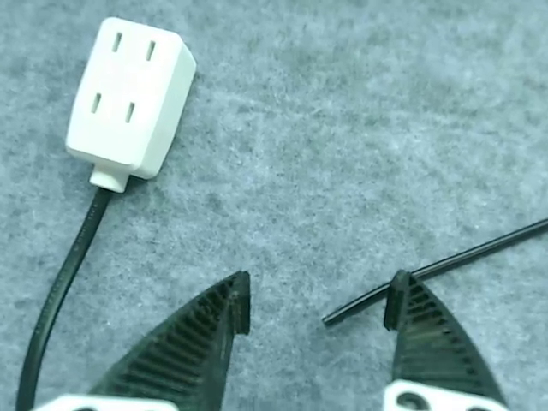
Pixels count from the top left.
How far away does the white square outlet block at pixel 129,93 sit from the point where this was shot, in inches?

5.1

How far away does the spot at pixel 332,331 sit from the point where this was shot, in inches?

5.0

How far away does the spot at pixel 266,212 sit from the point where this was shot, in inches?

5.3

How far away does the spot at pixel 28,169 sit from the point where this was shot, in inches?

5.5

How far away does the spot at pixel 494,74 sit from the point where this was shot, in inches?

5.4

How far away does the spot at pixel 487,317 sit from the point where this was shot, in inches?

5.0

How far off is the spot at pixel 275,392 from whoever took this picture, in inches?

5.0

